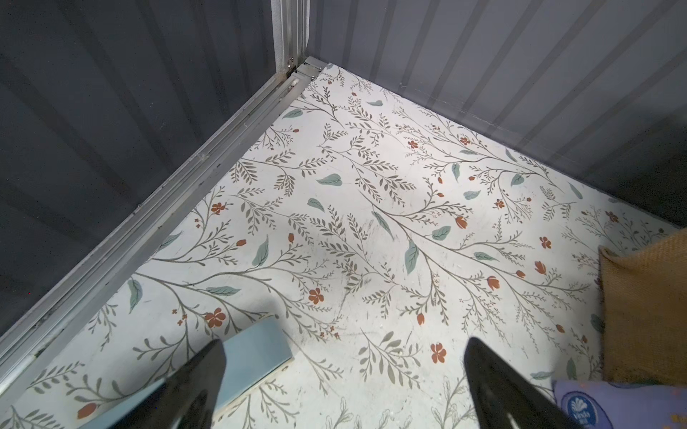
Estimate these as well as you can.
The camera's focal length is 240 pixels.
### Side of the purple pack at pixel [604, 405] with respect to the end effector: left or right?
Right for the purple pack at pixel [604, 405].

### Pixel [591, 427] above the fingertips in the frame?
No.

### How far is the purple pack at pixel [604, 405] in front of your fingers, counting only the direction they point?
Around 4.5 centimeters to go.

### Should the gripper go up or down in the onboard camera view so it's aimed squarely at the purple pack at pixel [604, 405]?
Direction: down.

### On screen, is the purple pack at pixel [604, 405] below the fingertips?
Yes.

